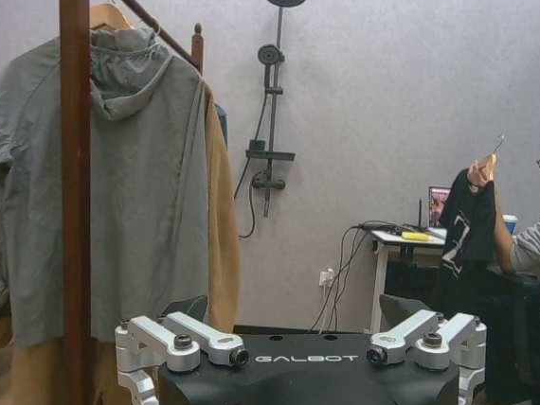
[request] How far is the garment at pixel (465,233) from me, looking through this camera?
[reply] Roughly 3.8 feet.
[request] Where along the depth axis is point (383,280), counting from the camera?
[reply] Roughly 5.9 feet.
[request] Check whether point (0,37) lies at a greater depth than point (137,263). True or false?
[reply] True.
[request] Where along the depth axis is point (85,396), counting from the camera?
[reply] Roughly 2.3 feet.
